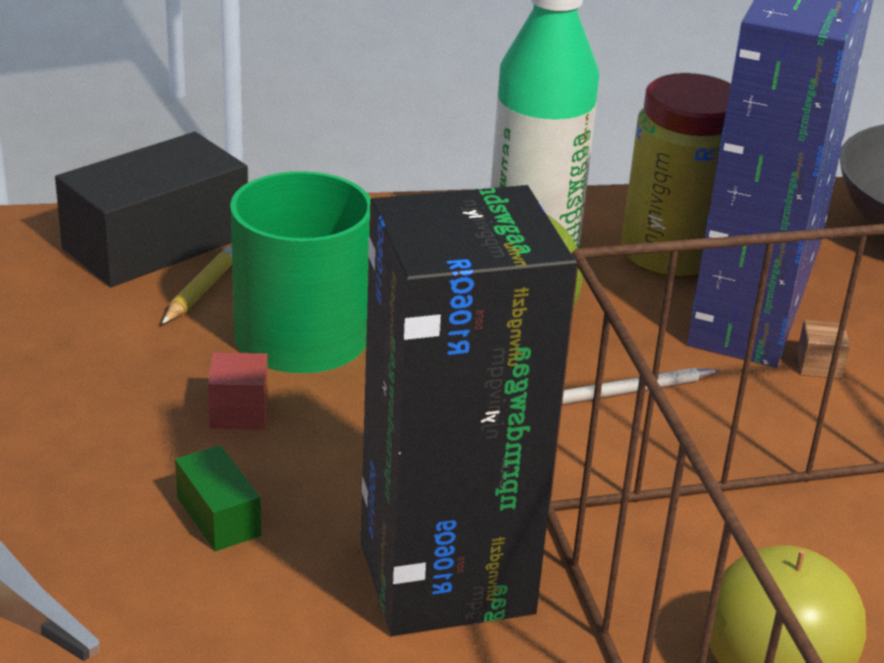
| camera depth of the spot at pixel x=283, y=325 | 86.7 centimetres. |
| the mug seen at x=300, y=278 to the box seen at x=776, y=167 straight line | 26.5 centimetres. |
| estimated depth of the spot at pixel x=133, y=340 | 90.3 centimetres. |
